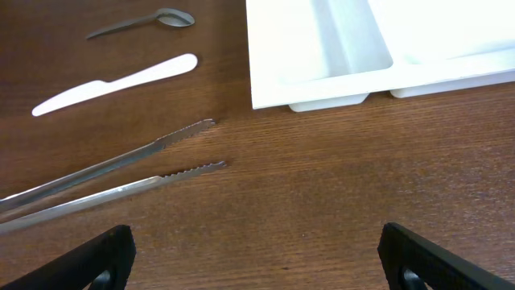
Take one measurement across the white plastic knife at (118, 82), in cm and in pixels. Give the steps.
True size ≈ 17.4 cm
Edges: (35, 107), (197, 59)
Size in pixels = √((197 - 35)² + (107 - 59)²) = 169 px
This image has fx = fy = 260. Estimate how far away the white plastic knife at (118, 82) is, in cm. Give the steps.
Distance = focal length × true size / size in pixels = 260 × 17.4 / 169 = 26.8 cm
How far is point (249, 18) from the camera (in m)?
0.195
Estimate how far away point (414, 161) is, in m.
0.179
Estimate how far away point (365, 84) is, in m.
0.163
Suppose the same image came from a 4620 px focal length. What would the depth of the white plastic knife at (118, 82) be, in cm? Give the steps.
Distance = focal length × true size / size in pixels = 4620 × 17.4 / 169 = 475.7 cm
